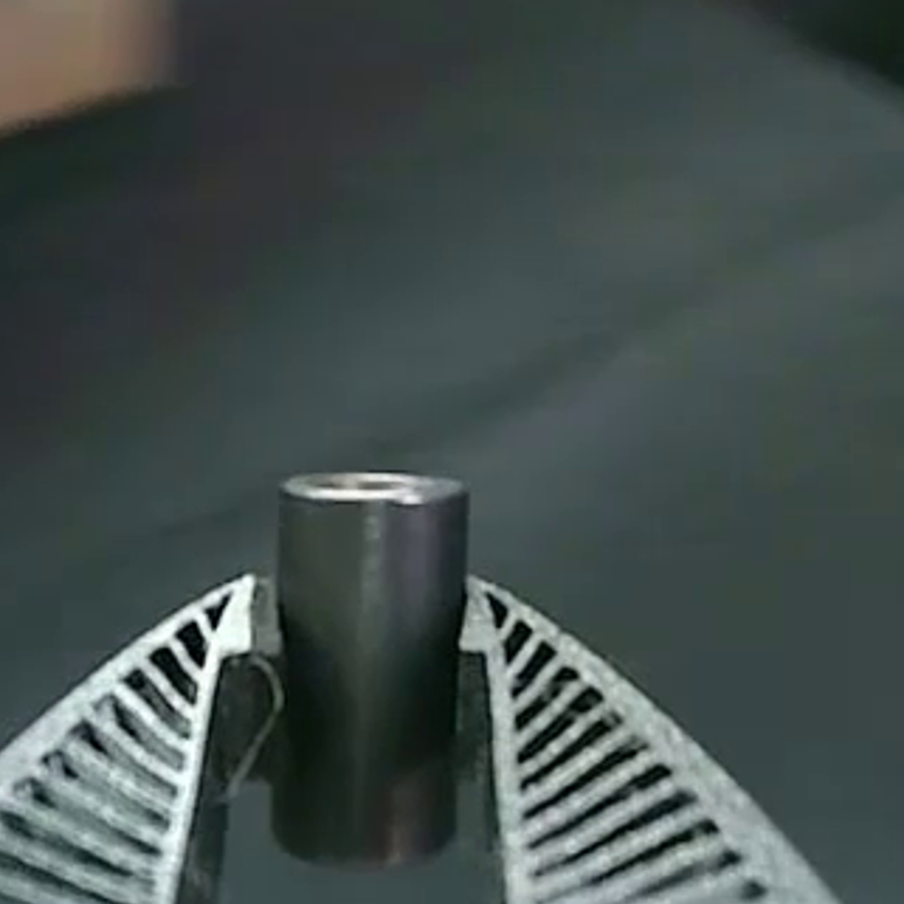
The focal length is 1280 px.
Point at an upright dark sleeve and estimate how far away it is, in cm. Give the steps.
Position in the image: (373, 711)
Edge pixels: (282, 664), (456, 673)
Size in pixels = √((456 - 282)² + (673 - 664)²) = 174 px
True size ≈ 1.7 cm
Distance from the camera = focal length · true size / size in pixels = 1280 · 1.7 / 174 = 12.5 cm
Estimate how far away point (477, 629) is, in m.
0.12
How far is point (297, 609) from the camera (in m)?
0.12
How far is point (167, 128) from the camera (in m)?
0.42
